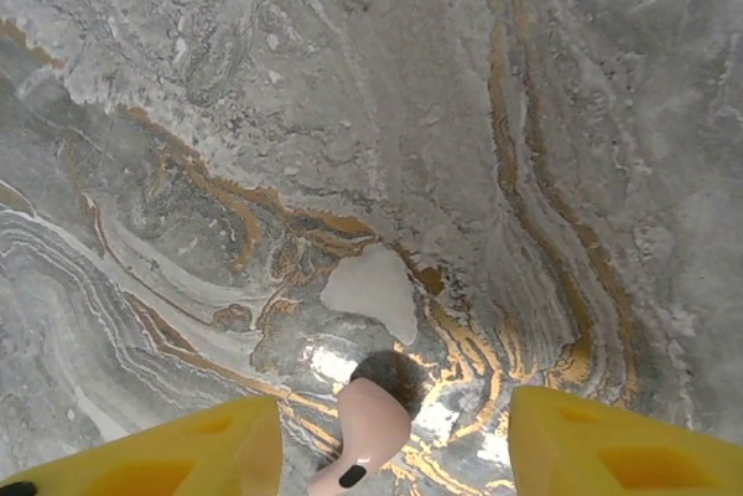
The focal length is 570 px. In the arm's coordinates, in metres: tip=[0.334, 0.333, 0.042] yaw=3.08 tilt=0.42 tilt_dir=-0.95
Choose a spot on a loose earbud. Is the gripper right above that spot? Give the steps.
Loose earbud: pixel (368, 432)
Going straight down, the gripper lands at: (425, 359)
Offset right in the image: about -0.009 m
Offset up in the image: about -0.011 m
Image right, in the arm's axes = (cos(yaw), sin(yaw)) = (cos(3.08), sin(3.08)) = (-0.998, 0.062)
Image up, in the arm's axes = (-sin(yaw), cos(yaw)) = (-0.062, -0.998)
Move = offset right * image right + offset up * image up = -0.009 * (-0.998, 0.062) + (-0.011) * (-0.062, -0.998) = (0.010, 0.010) m
New position = tip + move = (0.334, 0.333) + (0.010, 0.010) = (0.344, 0.343) m
Distance to move = sqrt(0.010^2 + 0.010^2) = 0.014 m
Lined up (within 0.02 m)? 0.014 < 0.02, so yes
